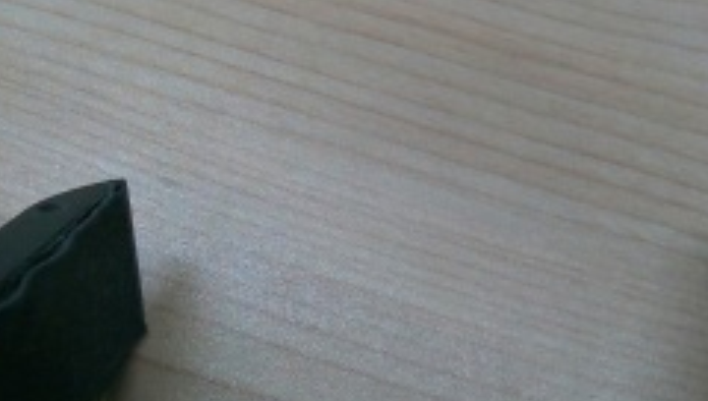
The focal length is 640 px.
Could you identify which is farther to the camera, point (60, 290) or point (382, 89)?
point (382, 89)

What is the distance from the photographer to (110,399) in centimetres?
9.2

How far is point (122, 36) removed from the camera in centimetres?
11.7

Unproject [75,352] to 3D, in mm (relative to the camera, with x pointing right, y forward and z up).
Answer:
(-30, 72, -16)

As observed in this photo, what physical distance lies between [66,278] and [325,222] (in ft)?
0.132

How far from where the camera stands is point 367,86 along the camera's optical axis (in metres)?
0.111

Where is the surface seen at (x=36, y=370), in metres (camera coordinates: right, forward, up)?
(-0.031, 0.066, -0.017)

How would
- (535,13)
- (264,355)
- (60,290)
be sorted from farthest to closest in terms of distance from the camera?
(535,13), (264,355), (60,290)

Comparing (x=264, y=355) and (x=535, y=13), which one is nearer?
(x=264, y=355)

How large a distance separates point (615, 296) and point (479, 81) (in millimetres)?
42

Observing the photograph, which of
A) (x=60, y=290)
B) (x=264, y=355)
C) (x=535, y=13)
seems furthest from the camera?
(x=535, y=13)

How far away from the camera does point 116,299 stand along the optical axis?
8.0cm

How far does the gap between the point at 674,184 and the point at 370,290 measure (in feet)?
0.170

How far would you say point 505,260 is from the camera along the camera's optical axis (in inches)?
3.80

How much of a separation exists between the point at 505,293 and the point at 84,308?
0.186 ft

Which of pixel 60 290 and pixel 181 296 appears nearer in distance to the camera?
pixel 60 290

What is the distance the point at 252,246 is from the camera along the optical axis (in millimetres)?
100

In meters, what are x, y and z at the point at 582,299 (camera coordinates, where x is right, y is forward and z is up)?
(0.034, 0.094, -0.015)

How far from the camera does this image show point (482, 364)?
0.091m

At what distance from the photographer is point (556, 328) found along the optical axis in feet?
0.302

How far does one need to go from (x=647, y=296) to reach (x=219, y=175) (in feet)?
0.225

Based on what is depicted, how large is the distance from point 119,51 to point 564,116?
80mm

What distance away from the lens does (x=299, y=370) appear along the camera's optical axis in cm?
9.2
